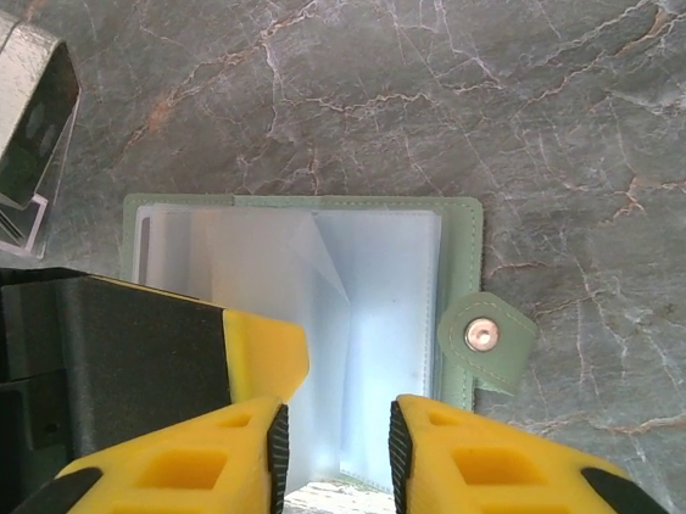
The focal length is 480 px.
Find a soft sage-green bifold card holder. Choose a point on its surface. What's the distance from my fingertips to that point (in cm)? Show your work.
Where the fingertips would meet: pixel (339, 416), depth ~ 9.3 cm
Soft sage-green bifold card holder: pixel (377, 274), depth ~ 17.0 cm
Ahead = object depth - fingertip depth = 17.0 - 9.3 = 7.7 cm
Right of the fingertips ~ 1.4 cm
Down from the fingertips ~ -2.2 cm
Straight-line distance = sqrt(ahead**2 + right**2 + down**2) = sqrt(7.7**2 + 1.4**2 + (-2.2)**2) = 8.1 cm
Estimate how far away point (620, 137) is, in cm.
14.6
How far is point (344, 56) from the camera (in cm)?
18.3
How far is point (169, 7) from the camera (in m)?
0.22
